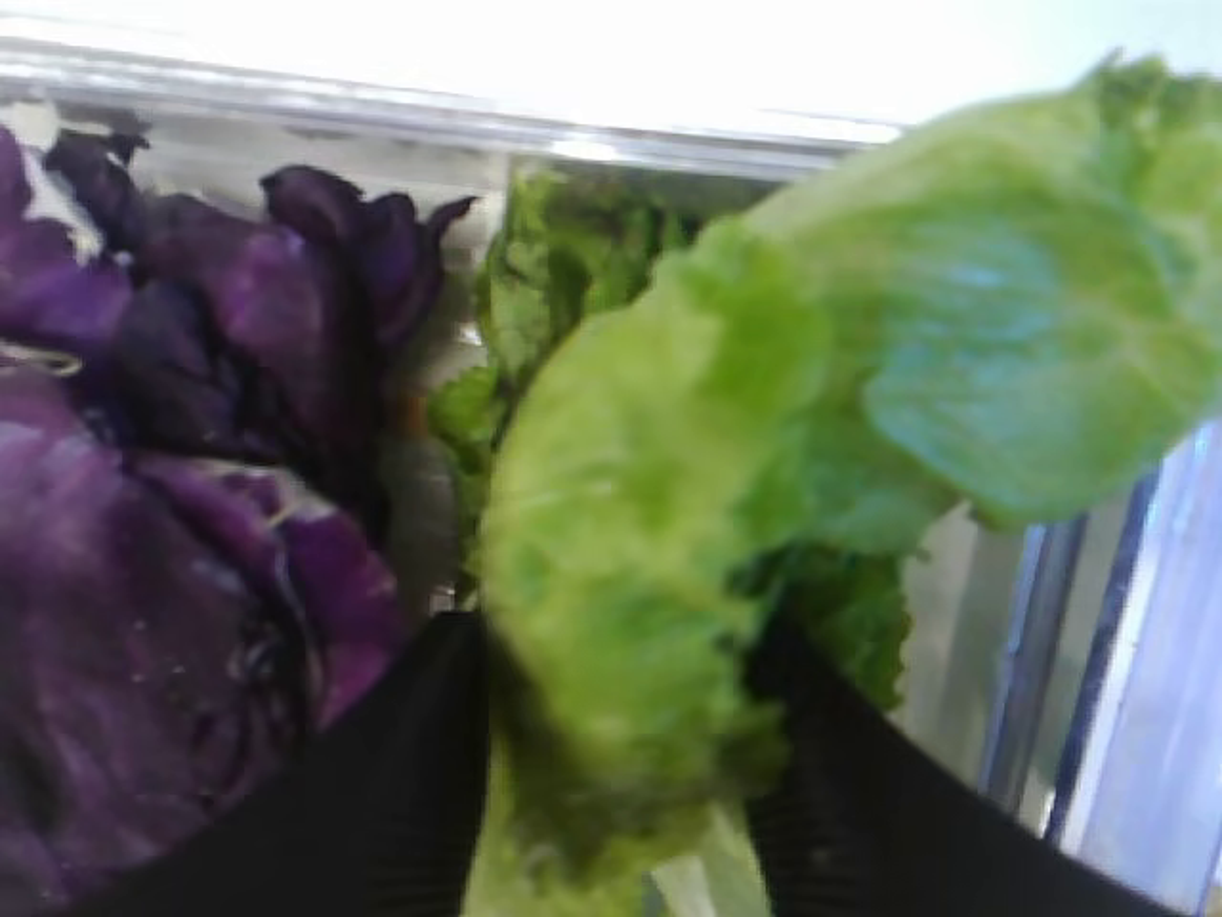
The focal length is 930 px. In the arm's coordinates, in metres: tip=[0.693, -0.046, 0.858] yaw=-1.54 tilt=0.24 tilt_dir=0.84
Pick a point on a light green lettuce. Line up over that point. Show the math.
Light green lettuce: pixel (650, 612)
Spot straight below the gripper: (614, 687)
Offset right in the image ≈ 0.008 m
Offset up in the image ≈ 0.023 m
Image right, in the arm's axes = (cos(yaw), sin(yaw)) = (cos(-1.54), sin(-1.54)) = (0.031, -1.000)
Image up, in the arm's axes = (-sin(yaw), cos(yaw)) = (1.000, 0.031)
Move = offset right * image right + offset up * image up = 0.008 * (0.031, -1.000) + 0.023 * (1.000, 0.031) = (0.023, -0.007) m
Target = tip + move = (0.693, -0.046) + (0.023, -0.007) = (0.716, -0.053) m
Distance to move = sqrt(0.023^2 + (-0.007)^2) = 0.024 m
Lined up before the move (within 0.02 m)? 0.024 >= 0.02, so no
